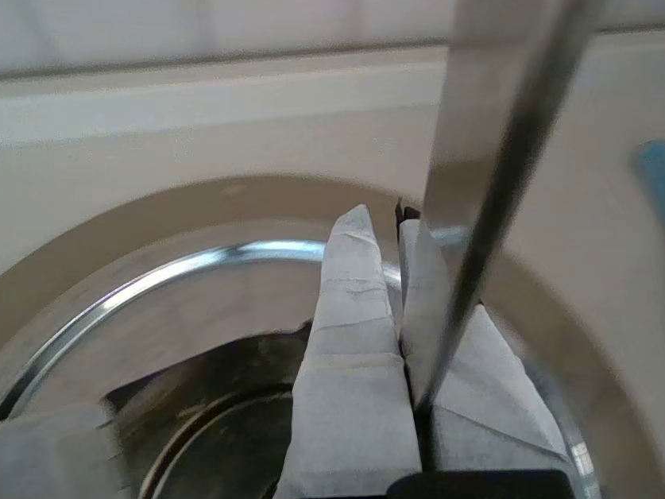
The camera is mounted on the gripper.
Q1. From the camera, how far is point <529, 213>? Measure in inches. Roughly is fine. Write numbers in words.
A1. ten inches

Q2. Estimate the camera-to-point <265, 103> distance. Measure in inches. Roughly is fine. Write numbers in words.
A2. eleven inches

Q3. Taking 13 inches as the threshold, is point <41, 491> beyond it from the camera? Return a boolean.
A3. false

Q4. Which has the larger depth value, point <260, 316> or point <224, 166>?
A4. point <224, 166>

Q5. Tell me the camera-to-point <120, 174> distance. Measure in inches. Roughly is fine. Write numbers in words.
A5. ten inches

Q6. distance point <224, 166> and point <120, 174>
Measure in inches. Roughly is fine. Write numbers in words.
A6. two inches

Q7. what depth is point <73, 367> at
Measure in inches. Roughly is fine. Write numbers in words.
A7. eight inches

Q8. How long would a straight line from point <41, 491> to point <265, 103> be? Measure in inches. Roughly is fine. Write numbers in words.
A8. eight inches

